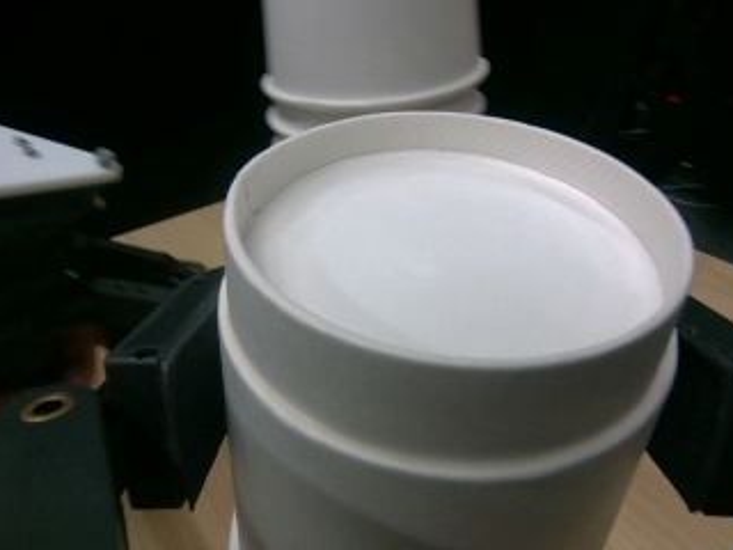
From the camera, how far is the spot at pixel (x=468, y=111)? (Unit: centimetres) 17.8 centimetres
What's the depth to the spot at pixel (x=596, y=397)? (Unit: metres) 0.054 metres
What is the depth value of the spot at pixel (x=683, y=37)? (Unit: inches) 68.3 inches
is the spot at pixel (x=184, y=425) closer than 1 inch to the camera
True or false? false
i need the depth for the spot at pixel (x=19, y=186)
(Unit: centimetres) 16.5 centimetres
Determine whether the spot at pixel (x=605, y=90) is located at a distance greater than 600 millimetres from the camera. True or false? true
